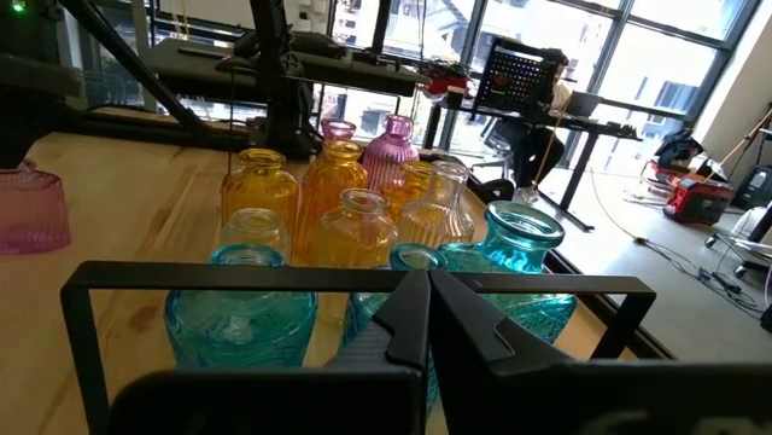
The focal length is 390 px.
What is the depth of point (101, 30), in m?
0.587
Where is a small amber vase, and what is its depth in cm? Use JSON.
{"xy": [335, 174], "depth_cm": 34.4}
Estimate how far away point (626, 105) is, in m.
4.354
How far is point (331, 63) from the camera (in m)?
1.096
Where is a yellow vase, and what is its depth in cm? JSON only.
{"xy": [258, 187], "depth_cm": 31.0}
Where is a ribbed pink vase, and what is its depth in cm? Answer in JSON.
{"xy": [390, 151], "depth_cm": 41.6}
